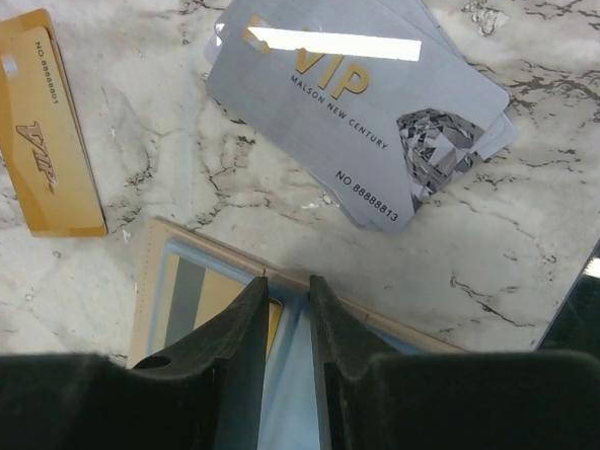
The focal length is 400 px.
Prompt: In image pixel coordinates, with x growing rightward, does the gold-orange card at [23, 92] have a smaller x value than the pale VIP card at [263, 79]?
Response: Yes

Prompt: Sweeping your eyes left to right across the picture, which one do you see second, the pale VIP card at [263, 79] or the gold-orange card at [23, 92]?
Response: The pale VIP card

